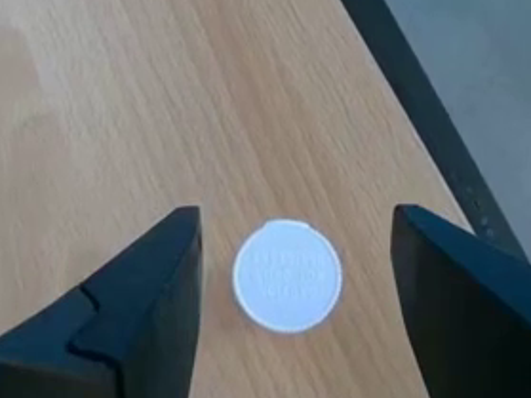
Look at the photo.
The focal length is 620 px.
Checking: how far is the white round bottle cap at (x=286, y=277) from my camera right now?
14.6 centimetres
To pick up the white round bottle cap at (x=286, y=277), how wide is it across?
2.5 centimetres
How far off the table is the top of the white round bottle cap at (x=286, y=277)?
6.3 centimetres
